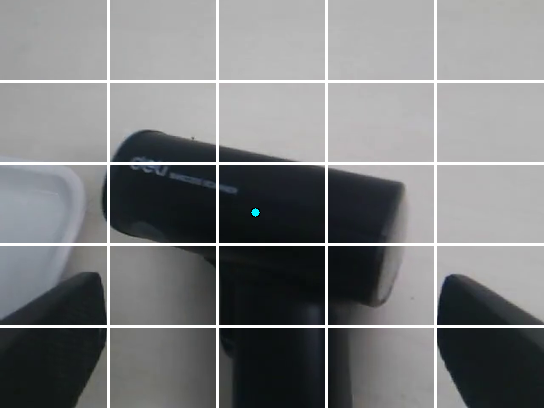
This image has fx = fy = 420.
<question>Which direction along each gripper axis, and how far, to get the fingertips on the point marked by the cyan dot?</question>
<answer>left: 0 centimeters / up: 2 centimeters / forward: 2 centimeters</answer>
